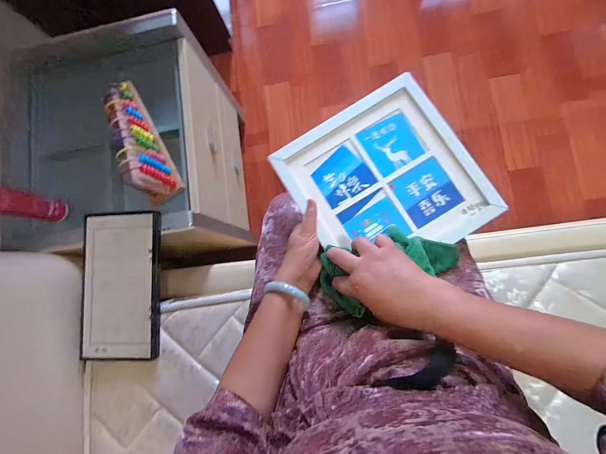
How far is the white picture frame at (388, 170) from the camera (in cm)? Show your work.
Edge pixels: (321, 243), (467, 149)
True size ≈ 28.6 cm
Size in the image = √((467 − 321)² + (243 − 149)²) = 174 px
Focal length ≈ 290 px
Depth = focal length × true size ÷ size in the image = 290 × 28.6 ÷ 174 = 47.7 cm
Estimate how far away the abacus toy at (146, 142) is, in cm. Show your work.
Edge pixels: (109, 87), (167, 200)
True size ≈ 26.9 cm
Size in the image = √((167 − 109)² + (200 − 87)²) = 127 px
Depth = focal length × true size ÷ size in the image = 290 × 26.9 ÷ 127 = 61.4 cm
